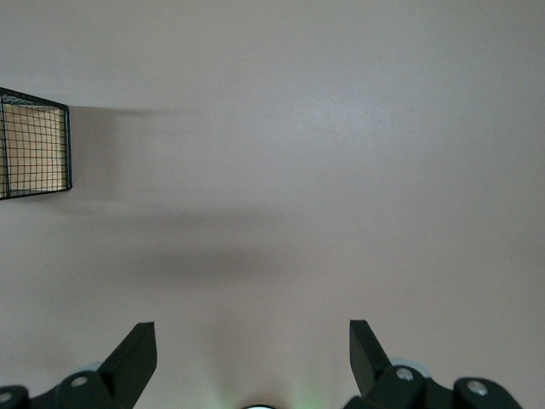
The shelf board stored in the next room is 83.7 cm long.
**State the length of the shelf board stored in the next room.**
The shelf board is 83.7 cm long.

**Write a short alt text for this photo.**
A black wire basket sits at the left edge of a plain pale surface, with two dark gripper fingers at the bottom.

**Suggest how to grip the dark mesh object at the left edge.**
Grip it gently by its rim.

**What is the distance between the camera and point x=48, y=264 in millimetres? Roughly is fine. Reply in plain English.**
Its depth is about 662 mm.

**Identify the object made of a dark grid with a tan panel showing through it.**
It looks like a wire basket with a tan lining.

